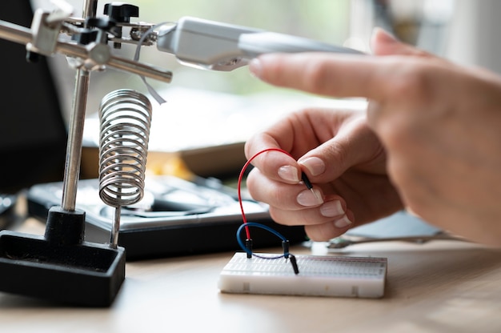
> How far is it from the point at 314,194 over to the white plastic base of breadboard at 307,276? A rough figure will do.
6 centimeters
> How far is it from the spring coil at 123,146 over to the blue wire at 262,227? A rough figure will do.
11 centimeters
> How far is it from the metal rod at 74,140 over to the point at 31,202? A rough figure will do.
19 centimeters
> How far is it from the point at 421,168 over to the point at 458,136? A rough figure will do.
2 centimeters
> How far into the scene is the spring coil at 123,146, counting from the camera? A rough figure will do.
55 centimeters
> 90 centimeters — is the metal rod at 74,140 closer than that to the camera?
Yes
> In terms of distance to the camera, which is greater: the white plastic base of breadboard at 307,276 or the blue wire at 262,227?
The blue wire
